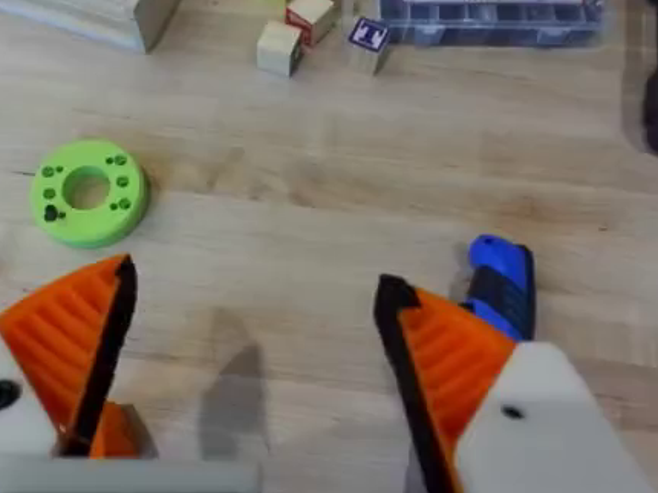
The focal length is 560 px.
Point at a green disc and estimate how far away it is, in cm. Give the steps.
Location: (81, 163)
Opposite edges: (31, 194), (147, 194)
Span in pixels = 147 - 31 = 116 px
Real span ≈ 9.0 cm
Distance from the camera = focal length × real span / span in pixels = 560 × 9.0 / 116 = 43.4 cm
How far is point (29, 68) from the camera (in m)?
0.497
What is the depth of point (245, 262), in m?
0.431
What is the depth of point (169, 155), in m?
0.464
